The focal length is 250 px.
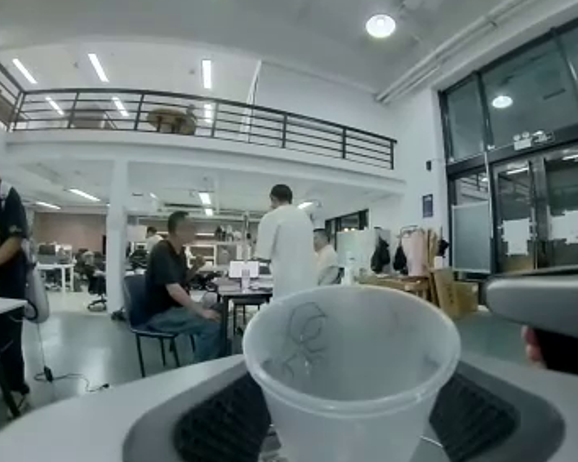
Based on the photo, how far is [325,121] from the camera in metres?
4.649

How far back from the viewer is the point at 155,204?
395.1 cm

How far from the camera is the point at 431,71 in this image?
383.4 centimetres

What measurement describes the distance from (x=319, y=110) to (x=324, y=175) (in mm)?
1575

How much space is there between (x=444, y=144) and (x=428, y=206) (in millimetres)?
1333

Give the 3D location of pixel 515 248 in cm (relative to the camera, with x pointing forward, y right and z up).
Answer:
(273.4, 334.8, -26.5)

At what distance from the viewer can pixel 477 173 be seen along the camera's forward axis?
3.482 meters

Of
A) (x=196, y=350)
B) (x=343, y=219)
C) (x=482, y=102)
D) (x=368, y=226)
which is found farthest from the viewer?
(x=343, y=219)

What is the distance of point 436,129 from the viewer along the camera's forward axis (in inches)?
160.33

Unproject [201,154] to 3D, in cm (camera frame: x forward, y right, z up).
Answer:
(386.1, -140.9, 120.8)

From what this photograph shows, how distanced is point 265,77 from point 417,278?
4791mm

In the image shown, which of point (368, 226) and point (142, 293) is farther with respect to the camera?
point (368, 226)

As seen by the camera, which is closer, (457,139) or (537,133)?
(537,133)

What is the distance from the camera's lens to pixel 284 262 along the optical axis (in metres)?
1.647

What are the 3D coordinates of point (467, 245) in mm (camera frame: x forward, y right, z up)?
(3659, 3158, -259)

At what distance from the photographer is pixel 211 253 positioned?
820.3 centimetres

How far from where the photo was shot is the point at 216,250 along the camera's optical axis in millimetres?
7933

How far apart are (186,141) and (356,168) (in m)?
3.022

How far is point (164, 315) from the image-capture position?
175.1cm

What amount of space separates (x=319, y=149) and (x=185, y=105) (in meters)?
2.649

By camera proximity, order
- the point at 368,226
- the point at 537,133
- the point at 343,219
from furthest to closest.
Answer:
1. the point at 343,219
2. the point at 368,226
3. the point at 537,133

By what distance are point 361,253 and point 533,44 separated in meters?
5.422

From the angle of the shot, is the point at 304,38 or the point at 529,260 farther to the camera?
the point at 304,38
